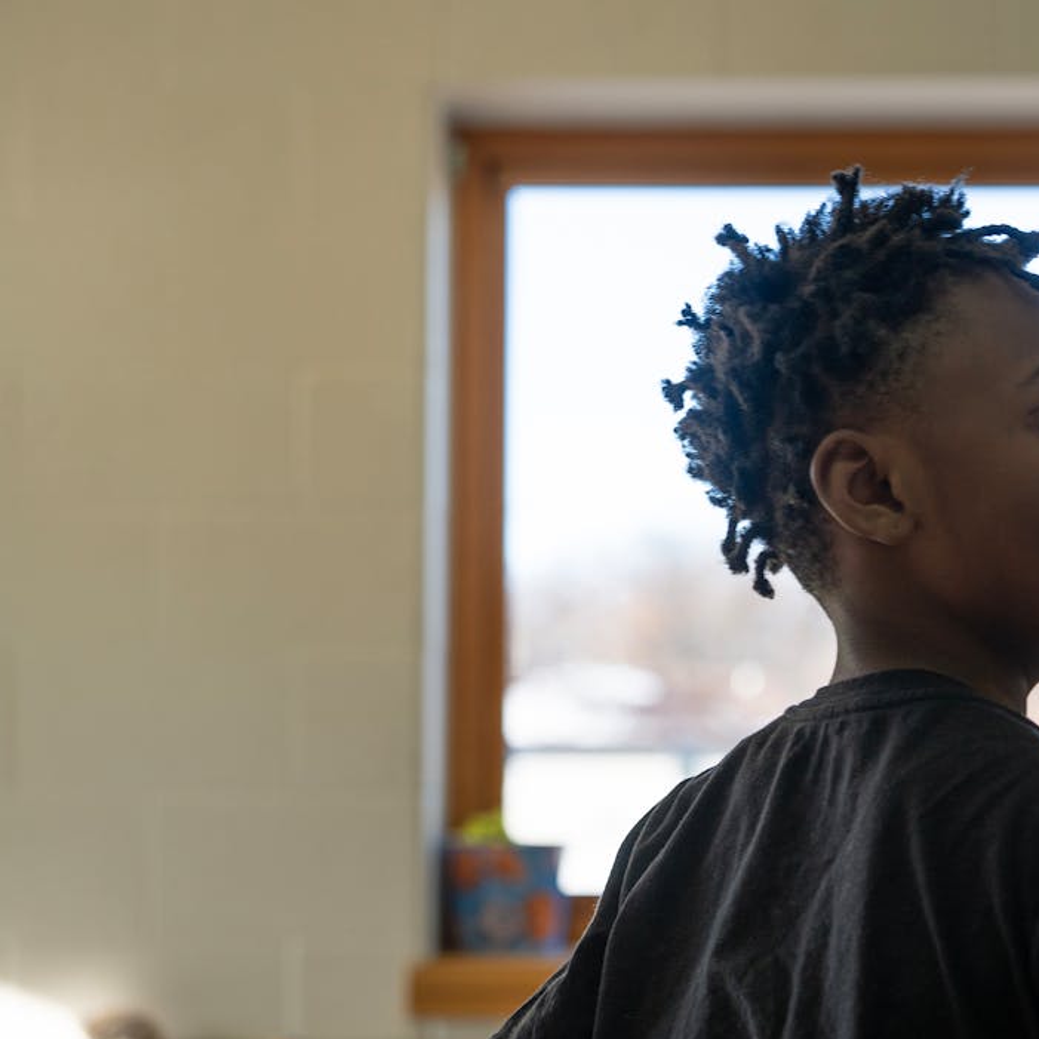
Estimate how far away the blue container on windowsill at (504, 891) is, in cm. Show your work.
Opposite edges: (441, 897), (567, 897)
True span ≈ 16.2 cm
Apparent span = 567 − 441 = 126 px
Focal length ≈ 2220 px
Depth = focal length × true span / apparent span = 2220 × 16.2 / 126 = 285.4 cm
